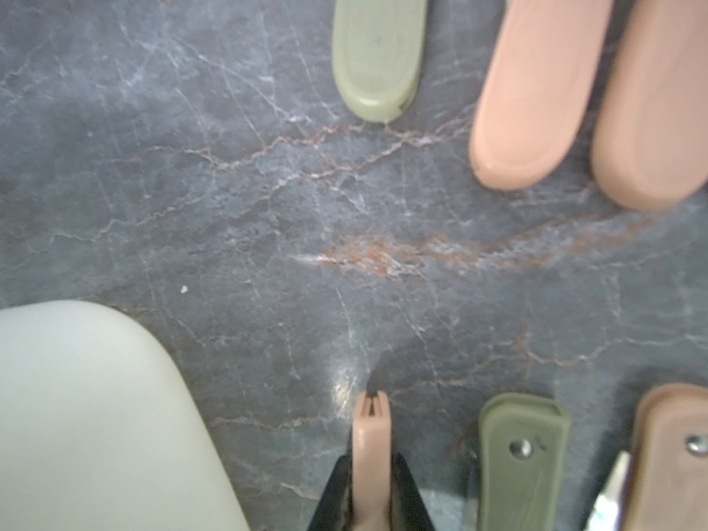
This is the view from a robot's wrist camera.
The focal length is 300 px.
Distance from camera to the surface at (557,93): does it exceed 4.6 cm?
yes
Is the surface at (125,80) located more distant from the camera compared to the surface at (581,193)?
yes
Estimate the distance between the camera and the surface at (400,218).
Around 8 cm.
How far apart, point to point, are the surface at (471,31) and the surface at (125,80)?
~11 cm
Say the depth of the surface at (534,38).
6 cm, roughly.
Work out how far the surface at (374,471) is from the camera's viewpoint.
Roughly 8 cm.
